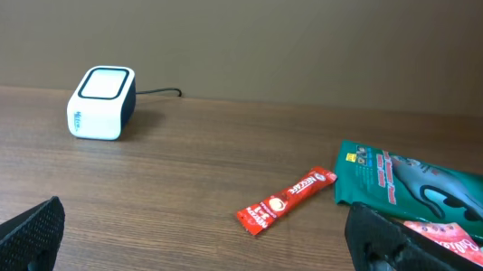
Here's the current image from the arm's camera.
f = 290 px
Report the horizontal and vertical correction that brings the gripper in line with the red sachet at (x=257, y=217). Answer in centimeters. Digits only. Count right and down as positive. -> (+5.7, +17.9)
Is the teal packet found on the right side of the jaws from the camera's view? Reply YES or NO. -> YES.
Still short of the red sachet at (x=257, y=217) after the jaws advance 10 cm straight ahead? Reply YES or NO. -> YES.
Give the along-axis distance from the fingertip plane to the teal packet. Answer in centimeters. Digits only. -> 21.5
